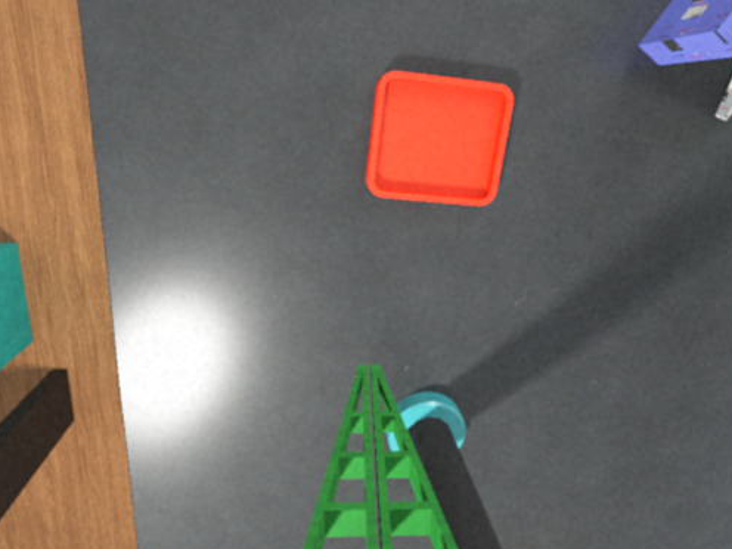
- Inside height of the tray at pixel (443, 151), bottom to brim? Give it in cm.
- ~1.2 cm
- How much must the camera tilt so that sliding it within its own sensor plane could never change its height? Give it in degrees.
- ~21°
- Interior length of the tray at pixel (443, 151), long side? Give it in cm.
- ~11.7 cm
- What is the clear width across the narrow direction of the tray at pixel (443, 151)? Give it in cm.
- ~10.3 cm
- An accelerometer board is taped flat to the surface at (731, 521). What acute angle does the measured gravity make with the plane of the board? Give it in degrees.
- ~90°
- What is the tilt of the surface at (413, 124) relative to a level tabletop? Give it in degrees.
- ~0°
